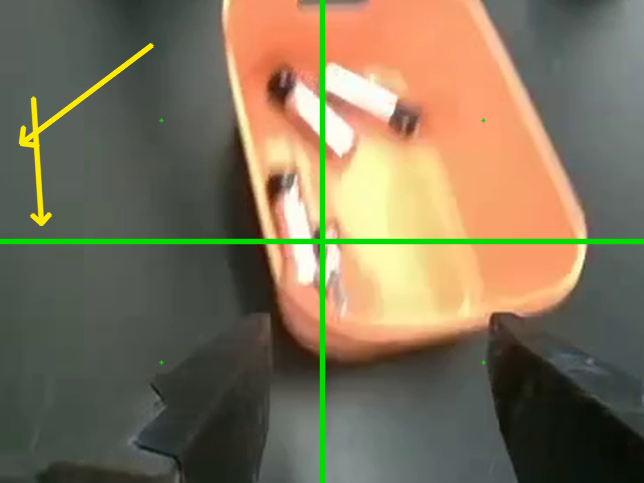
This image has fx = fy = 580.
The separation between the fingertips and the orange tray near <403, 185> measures 17 cm.
